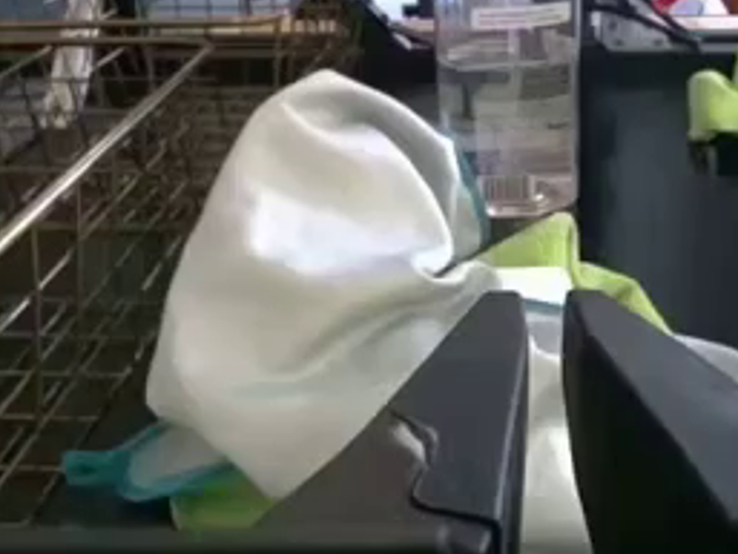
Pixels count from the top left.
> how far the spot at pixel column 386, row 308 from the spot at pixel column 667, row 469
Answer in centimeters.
22
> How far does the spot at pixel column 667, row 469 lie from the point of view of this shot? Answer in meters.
0.07
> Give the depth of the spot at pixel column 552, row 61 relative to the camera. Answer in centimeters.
47
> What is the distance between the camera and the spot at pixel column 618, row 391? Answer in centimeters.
8
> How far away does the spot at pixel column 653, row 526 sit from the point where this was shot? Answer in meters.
0.08
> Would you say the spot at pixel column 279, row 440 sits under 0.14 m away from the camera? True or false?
false
